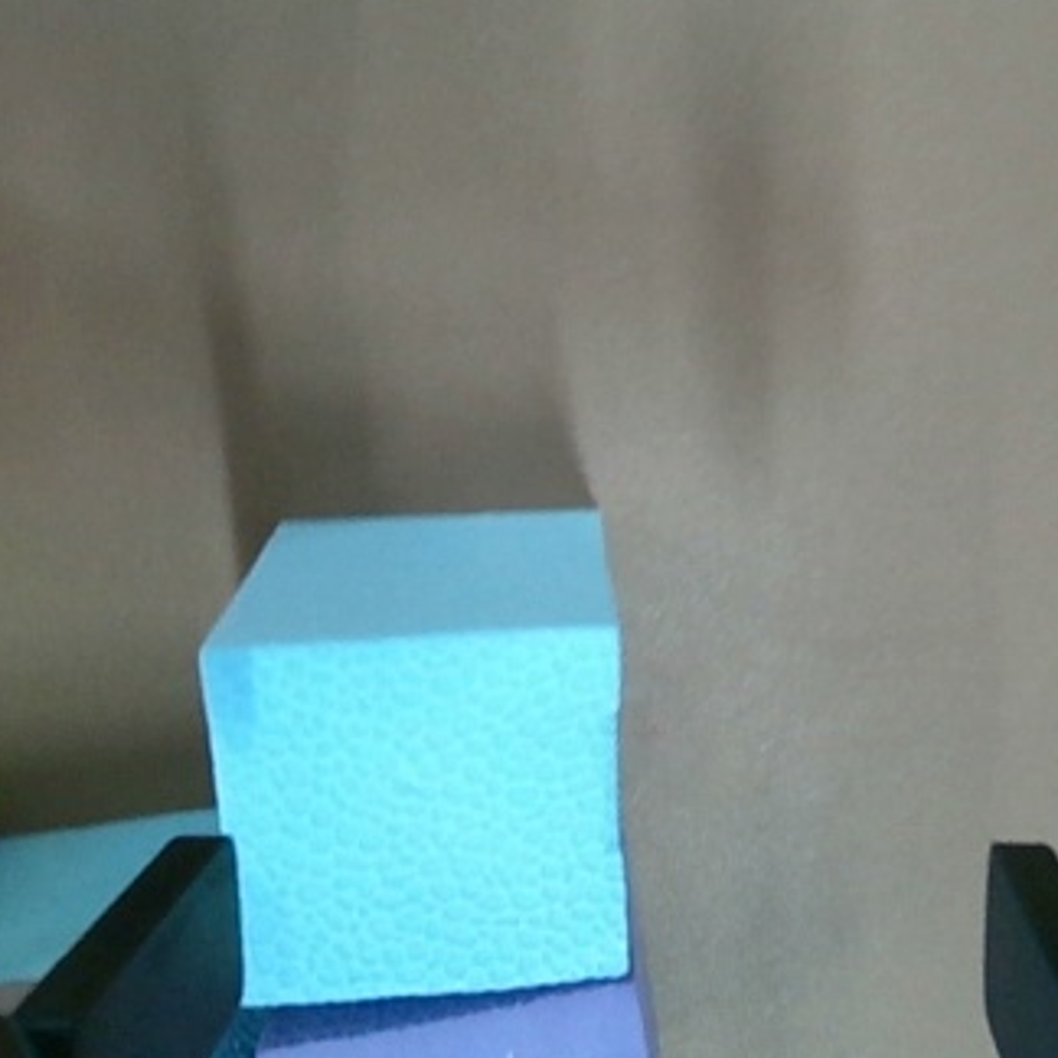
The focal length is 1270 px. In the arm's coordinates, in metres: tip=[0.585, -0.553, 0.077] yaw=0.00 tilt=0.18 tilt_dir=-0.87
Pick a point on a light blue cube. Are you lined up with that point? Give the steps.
Light blue cube: at (422, 788)
Spot straight below the gripper: (605, 839)
Offset right in the image ≈ -0.025 m
Offset up in the image ≈ 0.011 m
Image right, in the arm's axes = (cos(yaw), sin(yaw)) = (cos(0.00), sin(0.00)) = (1.000, 0.000)
Image up, in the arm's axes = (-sin(yaw), cos(yaw)) = (0.000, 1.000)
Move = offset right × image right + offset up × image up = -0.025 × (1.000, 0.000) + 0.011 × (0.000, 1.000) = (-0.025, 0.011) m
Goal = tip + move = (0.585, -0.553) + (-0.025, 0.011) = (0.560, -0.542) m
Length of the move = √((-0.025)² + 0.011²) = 0.027 m
Lined up (within 0.02 m)? 0.027 ≥ 0.02, so no
